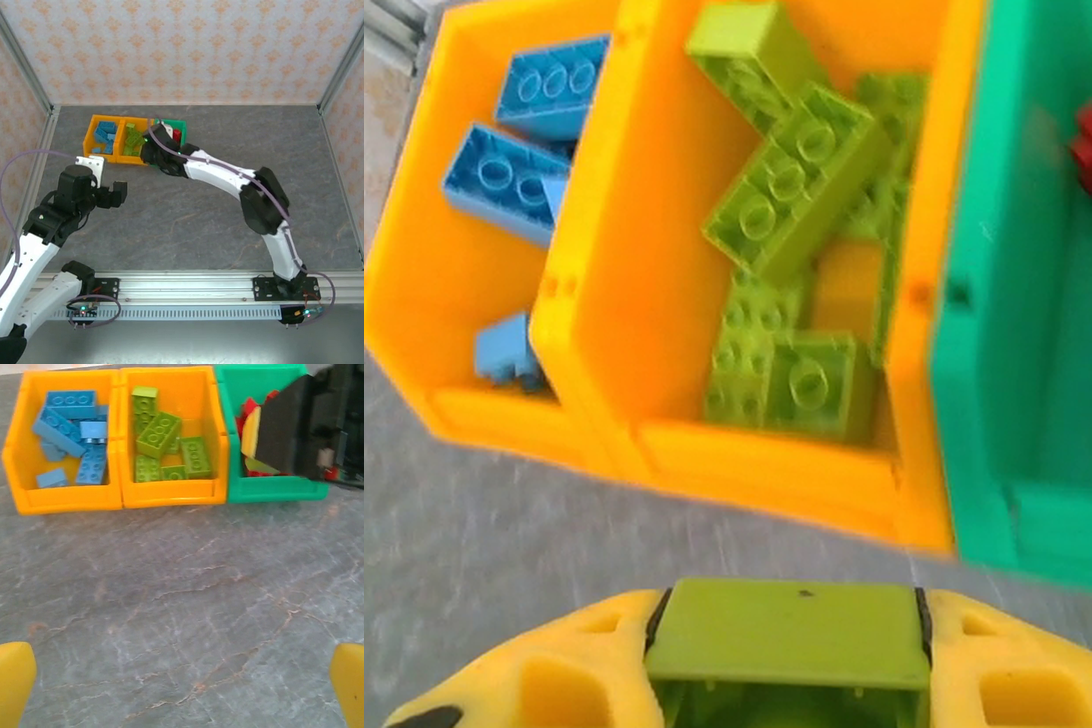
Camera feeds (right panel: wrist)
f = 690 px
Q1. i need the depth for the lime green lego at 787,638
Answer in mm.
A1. 74 millimeters.

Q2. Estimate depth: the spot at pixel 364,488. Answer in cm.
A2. 40.0 centimeters.

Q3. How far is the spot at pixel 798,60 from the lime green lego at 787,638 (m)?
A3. 0.206 meters.

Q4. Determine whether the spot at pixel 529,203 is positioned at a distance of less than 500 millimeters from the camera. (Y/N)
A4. Y.

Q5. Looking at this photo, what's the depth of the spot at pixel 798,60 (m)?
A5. 0.231 meters.

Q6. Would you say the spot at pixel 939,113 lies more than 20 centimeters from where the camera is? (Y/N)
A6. N.

